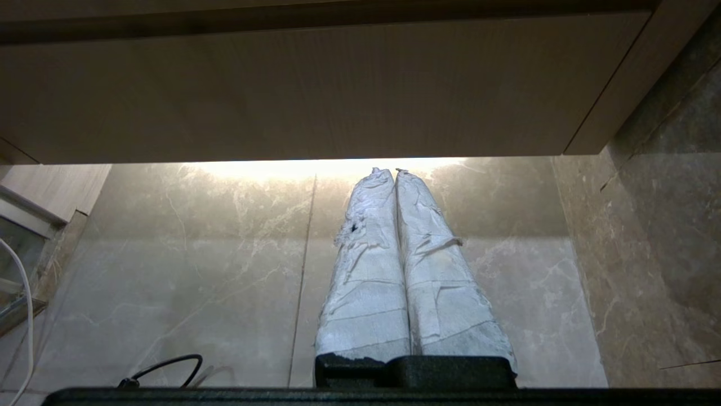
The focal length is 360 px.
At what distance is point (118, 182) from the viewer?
0.931 metres

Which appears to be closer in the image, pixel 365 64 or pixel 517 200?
pixel 365 64

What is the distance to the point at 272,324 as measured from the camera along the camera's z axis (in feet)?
2.383

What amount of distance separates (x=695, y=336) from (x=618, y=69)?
1.173 ft

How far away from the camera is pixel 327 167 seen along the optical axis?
90.6 cm

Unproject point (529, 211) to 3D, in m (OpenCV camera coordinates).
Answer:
(0.365, 0.018, 0.784)

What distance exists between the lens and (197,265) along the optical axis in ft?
2.649

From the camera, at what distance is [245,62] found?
500 millimetres

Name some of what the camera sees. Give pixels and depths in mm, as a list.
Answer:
- drawer [316,96]: 544 mm

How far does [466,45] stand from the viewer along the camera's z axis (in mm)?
466

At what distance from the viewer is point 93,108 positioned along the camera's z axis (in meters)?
0.590

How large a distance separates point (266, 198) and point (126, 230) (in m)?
0.340

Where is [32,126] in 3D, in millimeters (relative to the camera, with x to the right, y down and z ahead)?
(-577, -135, 636)

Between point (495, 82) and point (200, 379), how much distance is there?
73.4 centimetres

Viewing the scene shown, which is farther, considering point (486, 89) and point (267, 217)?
point (267, 217)

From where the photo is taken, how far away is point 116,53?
498 mm

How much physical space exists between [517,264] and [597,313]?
0.519ft
